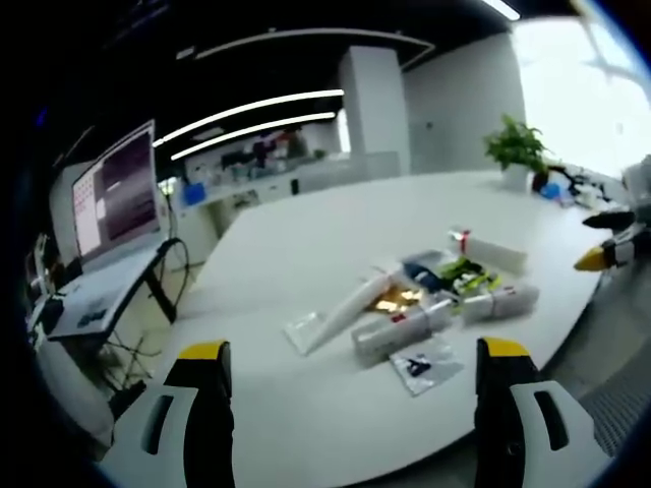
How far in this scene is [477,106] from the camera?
183.4 cm

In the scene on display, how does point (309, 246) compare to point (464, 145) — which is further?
point (464, 145)

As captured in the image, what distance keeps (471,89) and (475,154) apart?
0.876 m

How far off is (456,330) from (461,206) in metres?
0.522

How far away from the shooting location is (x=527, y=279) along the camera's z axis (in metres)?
0.263

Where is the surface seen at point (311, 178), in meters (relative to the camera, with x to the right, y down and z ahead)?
(-0.223, -0.456, 1.308)

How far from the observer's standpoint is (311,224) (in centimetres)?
63.4

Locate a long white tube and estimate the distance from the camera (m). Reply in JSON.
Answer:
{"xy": [351, 301], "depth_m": 0.271}

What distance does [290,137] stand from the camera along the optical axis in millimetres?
3667

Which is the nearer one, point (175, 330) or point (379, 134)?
point (175, 330)

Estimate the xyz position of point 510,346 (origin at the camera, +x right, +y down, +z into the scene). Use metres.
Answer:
(0.082, 0.048, 0.078)

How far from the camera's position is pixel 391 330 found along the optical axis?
210 mm

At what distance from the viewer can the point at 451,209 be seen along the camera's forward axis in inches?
23.64

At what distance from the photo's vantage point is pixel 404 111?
244.6cm

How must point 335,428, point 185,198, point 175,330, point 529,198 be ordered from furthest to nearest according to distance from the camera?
1. point 185,198
2. point 529,198
3. point 175,330
4. point 335,428

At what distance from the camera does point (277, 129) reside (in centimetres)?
449.5

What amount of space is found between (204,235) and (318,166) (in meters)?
1.809

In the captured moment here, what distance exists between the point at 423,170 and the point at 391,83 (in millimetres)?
1507

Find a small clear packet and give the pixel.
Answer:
(422, 363)

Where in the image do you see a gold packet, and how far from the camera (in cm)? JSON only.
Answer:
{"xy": [395, 297], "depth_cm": 29.2}
